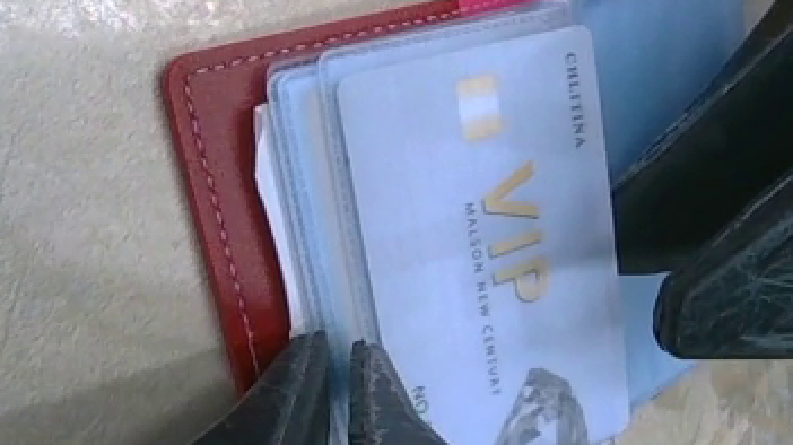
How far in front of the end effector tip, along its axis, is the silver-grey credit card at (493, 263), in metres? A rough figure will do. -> about 0.02 metres
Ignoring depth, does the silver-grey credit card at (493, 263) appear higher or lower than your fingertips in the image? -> higher
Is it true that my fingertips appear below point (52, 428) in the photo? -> no
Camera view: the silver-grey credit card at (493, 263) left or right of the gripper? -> right
